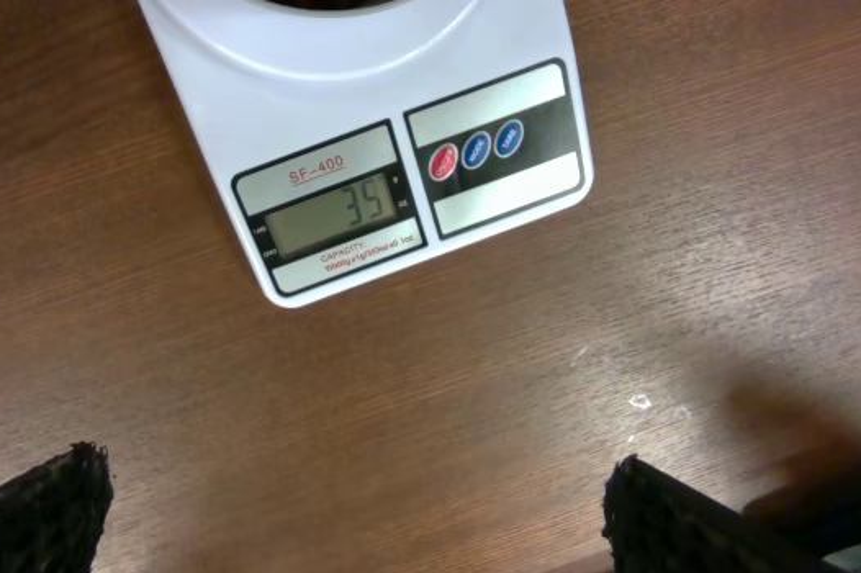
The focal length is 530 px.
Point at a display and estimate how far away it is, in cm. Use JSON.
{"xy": [354, 207], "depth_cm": 22.1}
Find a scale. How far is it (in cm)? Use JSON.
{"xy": [387, 115], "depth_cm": 21.0}
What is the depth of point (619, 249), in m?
0.257
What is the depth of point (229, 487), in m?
0.267
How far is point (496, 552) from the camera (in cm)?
29.1
